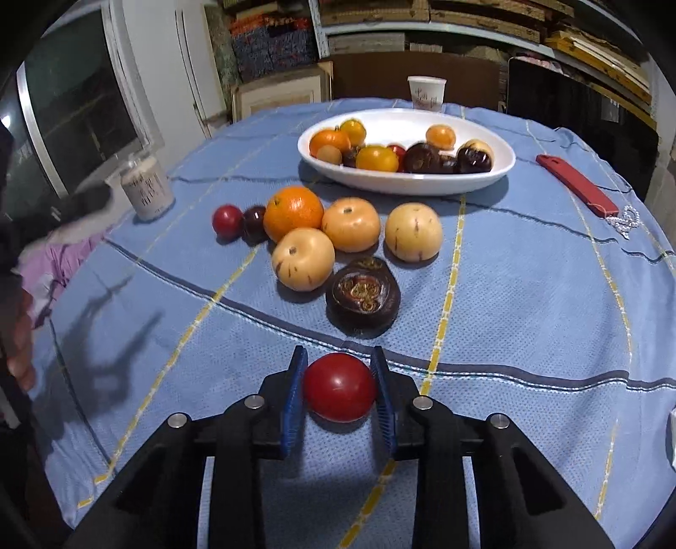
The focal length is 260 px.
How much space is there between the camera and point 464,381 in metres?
0.120

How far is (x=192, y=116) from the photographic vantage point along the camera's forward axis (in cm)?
105.4

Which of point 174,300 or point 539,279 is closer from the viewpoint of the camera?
point 539,279

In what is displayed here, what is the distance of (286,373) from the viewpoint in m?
0.098

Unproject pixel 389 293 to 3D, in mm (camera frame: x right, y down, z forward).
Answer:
(27, 3, 142)

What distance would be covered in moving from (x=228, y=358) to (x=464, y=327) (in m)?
0.146

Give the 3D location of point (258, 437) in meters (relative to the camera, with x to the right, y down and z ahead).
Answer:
(-0.024, 0.044, 0.065)

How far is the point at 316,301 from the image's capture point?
0.169 meters

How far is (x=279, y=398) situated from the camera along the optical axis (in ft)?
0.271

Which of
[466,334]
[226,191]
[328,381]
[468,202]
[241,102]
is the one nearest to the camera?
[328,381]

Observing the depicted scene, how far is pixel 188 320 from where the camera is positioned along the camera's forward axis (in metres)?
0.173

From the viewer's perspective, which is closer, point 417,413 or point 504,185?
point 417,413

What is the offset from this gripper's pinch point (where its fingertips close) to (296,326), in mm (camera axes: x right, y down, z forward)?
(-28, -13, 30)

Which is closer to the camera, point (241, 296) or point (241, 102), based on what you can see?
point (241, 296)

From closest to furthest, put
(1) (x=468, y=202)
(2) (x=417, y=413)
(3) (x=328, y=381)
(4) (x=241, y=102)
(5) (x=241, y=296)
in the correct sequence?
1. (2) (x=417, y=413)
2. (3) (x=328, y=381)
3. (5) (x=241, y=296)
4. (1) (x=468, y=202)
5. (4) (x=241, y=102)

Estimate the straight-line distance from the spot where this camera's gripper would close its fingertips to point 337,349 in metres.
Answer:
0.017

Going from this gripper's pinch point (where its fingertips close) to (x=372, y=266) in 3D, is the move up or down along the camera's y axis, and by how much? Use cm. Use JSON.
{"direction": "up", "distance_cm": 4.9}

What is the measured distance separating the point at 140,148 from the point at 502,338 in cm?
157.3

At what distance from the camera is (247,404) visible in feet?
0.247

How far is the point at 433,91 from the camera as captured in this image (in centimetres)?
34.6

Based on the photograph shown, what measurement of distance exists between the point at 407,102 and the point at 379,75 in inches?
29.25

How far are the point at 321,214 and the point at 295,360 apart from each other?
11.6 centimetres

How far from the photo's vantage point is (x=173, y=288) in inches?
7.78

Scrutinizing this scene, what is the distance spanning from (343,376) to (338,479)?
5.5 cm

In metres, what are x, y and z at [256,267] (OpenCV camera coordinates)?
(-0.066, -0.016, 0.198)

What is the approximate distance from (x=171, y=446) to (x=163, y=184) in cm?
35.6

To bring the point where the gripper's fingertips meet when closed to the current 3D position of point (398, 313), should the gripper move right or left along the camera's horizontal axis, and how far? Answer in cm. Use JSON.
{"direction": "right", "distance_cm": 3.4}
